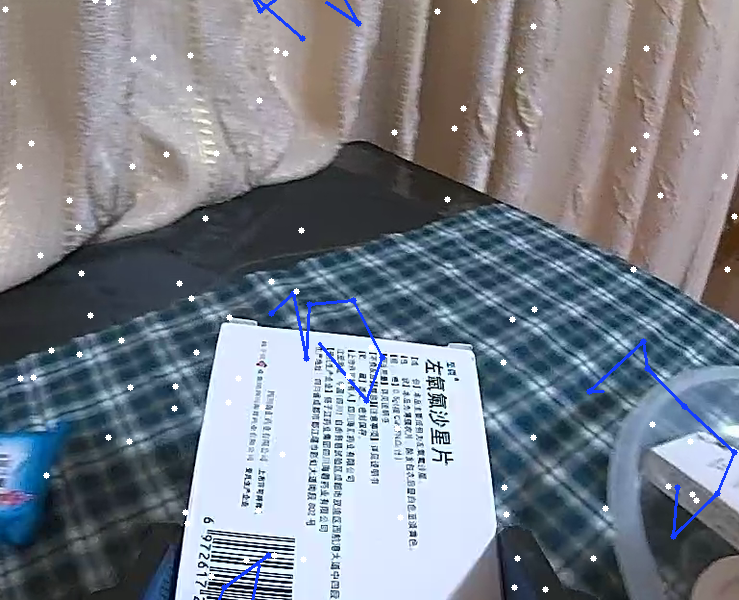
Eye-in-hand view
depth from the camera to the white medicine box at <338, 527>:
10.7 centimeters
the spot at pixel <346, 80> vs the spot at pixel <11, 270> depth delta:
15.1 centimeters
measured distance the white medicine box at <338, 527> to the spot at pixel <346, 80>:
46.3 centimeters
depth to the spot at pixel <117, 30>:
31.3 centimeters
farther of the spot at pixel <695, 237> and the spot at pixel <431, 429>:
The spot at pixel <695, 237>
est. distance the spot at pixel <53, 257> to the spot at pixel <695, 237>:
130.9 centimeters
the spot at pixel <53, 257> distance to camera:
36.4 centimeters
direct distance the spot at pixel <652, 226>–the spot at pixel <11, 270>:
115.7 centimeters
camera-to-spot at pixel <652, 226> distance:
114.1 centimeters
